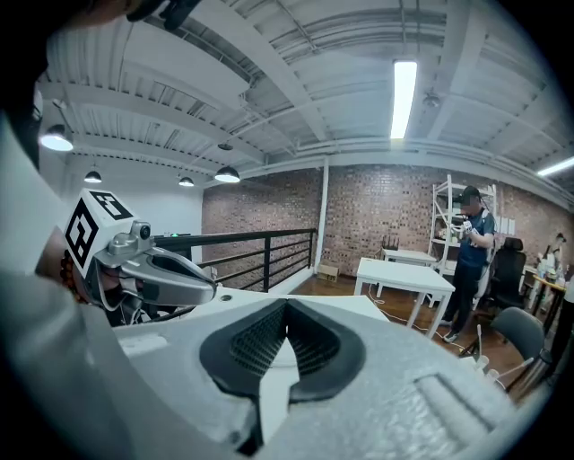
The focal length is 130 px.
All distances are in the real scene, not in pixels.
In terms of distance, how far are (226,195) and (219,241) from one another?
4104mm

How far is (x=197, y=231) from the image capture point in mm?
5466

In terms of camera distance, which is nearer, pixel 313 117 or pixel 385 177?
pixel 313 117

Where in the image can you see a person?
(471,243)

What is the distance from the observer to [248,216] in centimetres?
398.3

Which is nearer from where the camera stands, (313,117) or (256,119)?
(313,117)

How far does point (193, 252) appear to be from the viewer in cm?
535.1

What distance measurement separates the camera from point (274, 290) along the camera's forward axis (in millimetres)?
1809

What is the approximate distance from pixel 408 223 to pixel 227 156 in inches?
188.33

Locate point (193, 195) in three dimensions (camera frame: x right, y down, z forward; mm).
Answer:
(-4064, -1544, 5010)

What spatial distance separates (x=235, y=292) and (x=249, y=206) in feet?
11.82

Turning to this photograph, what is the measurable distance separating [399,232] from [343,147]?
6.122ft

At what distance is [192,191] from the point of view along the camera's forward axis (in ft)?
16.21

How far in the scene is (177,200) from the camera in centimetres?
446.1

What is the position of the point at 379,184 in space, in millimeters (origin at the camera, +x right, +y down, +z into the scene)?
(1755, -903, 2252)

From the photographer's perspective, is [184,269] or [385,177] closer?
[184,269]

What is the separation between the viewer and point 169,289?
0.10m

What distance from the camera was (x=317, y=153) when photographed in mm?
2715
